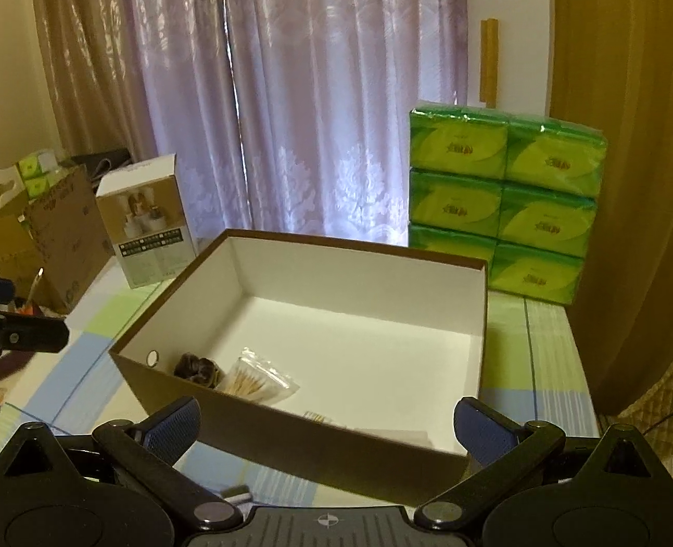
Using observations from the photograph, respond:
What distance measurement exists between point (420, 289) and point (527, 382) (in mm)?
173

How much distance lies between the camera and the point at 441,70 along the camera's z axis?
113.9 cm

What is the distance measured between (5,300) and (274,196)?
1.375m

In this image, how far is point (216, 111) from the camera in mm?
1349

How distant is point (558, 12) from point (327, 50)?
3.211 feet

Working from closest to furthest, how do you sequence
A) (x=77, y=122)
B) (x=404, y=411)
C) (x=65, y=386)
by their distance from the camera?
(x=404, y=411)
(x=65, y=386)
(x=77, y=122)

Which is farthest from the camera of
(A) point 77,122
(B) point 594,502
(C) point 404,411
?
(A) point 77,122

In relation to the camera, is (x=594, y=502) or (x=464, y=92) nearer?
(x=594, y=502)

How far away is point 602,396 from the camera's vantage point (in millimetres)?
762

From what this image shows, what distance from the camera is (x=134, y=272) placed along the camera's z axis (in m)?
0.595

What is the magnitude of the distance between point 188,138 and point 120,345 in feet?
4.344

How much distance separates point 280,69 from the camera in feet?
4.160

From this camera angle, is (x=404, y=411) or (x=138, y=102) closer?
(x=404, y=411)

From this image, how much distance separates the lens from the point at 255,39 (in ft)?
3.956

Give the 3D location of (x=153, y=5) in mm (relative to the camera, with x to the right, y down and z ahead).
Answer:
(-685, -1055, 1117)

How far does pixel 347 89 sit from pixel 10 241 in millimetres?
1242

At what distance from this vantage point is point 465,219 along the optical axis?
0.512m

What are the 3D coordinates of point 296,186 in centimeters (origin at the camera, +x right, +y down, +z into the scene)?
(-15.6, -34.6, 150.9)

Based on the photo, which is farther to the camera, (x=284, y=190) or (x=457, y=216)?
(x=284, y=190)

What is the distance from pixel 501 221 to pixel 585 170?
0.451ft

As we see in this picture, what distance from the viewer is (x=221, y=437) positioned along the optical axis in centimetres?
34.4

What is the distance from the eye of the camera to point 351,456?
27.6 centimetres

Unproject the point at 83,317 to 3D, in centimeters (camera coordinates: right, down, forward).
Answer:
(-42.7, 6.6, 55.5)
